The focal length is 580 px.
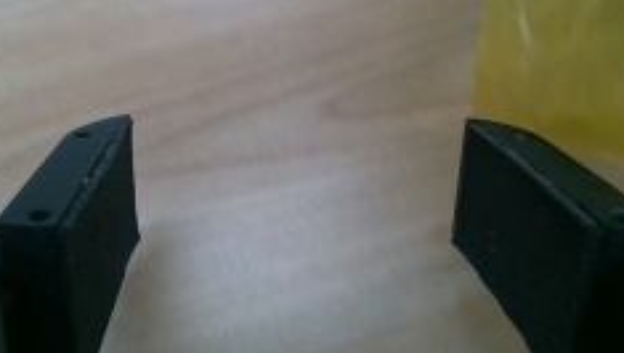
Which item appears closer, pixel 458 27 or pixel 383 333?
pixel 383 333

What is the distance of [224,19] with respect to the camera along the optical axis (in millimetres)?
140

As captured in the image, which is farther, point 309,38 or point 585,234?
point 309,38

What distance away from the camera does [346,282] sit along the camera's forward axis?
11.3 centimetres

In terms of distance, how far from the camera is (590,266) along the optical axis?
0.071 m

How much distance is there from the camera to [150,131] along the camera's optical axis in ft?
0.407

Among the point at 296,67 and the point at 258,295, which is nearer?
the point at 258,295

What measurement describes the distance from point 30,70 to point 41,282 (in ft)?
0.269

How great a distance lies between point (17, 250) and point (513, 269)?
2.58 inches

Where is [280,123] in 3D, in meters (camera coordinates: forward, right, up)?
(0.127, -0.007, 0.012)

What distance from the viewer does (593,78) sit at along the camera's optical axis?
0.360ft

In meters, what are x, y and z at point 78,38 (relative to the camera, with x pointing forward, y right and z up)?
(0.135, -0.058, 0.034)

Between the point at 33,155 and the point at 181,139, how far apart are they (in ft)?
0.107

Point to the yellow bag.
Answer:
(617, 30)

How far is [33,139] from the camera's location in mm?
121

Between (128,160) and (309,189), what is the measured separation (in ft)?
0.138

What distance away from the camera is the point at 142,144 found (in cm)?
12.3

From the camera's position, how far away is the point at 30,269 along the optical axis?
65mm
